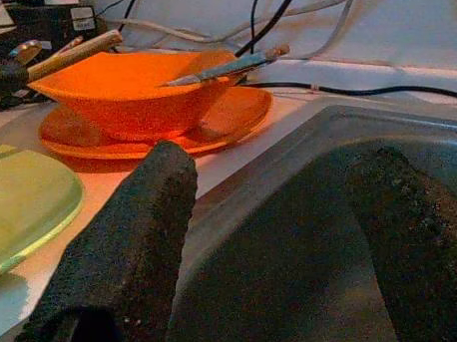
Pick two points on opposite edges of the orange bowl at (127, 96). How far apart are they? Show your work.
True span ≈ 12.1 cm
Opposite edges: (52, 98), (221, 95)
Apparent span = √((221 − 52)² + (98 − 95)²) = 169 px
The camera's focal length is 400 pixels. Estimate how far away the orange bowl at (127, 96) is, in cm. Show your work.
Depth = focal length × true span / apparent span = 400 × 12.1 / 169 = 28.6 cm
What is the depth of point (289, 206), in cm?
28.2
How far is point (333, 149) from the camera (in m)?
0.332
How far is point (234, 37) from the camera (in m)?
0.511
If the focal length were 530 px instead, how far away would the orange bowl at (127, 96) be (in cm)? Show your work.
Depth = focal length × true span / apparent span = 530 × 12.1 / 169 = 37.9 cm
